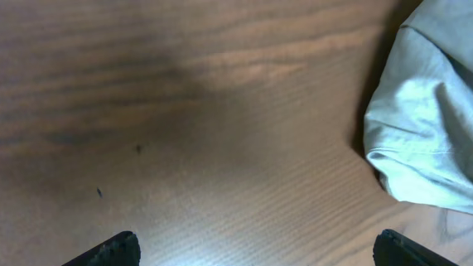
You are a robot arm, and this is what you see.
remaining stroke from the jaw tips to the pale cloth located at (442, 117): 16 cm
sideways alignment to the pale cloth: right: 17 cm
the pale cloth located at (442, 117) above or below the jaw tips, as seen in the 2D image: above
